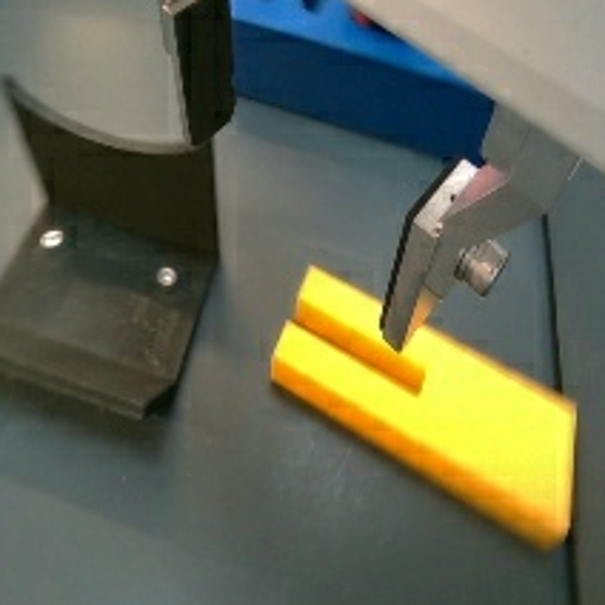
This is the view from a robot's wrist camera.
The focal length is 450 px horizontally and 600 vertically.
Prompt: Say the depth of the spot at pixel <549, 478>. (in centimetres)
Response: 21.9 centimetres.

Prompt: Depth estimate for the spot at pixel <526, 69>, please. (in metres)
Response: 0.067 metres.

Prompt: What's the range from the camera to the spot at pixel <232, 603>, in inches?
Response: 7.8 inches.

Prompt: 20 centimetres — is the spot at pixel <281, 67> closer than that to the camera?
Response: No.

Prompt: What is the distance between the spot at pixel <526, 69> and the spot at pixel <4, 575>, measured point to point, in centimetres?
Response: 24.0 centimetres.

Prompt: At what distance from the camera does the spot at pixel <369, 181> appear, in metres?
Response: 0.327 metres.

